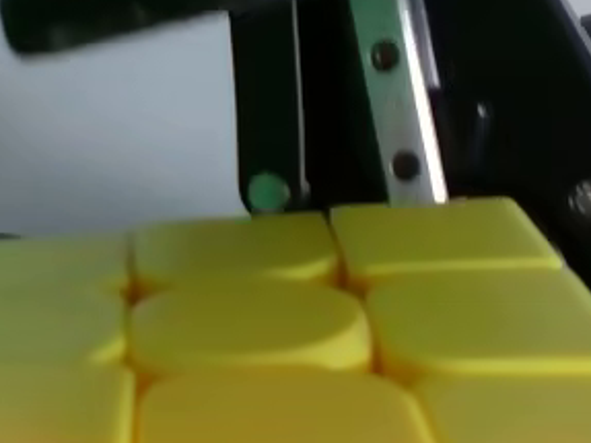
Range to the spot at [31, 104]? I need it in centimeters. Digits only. 66.0
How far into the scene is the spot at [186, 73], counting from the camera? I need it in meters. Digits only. 0.654
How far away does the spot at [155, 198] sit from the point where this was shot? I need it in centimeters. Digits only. 69.1
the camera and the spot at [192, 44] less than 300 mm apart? No.
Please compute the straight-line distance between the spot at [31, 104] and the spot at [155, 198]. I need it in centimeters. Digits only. 8.7
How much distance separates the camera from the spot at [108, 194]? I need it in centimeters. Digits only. 69.0
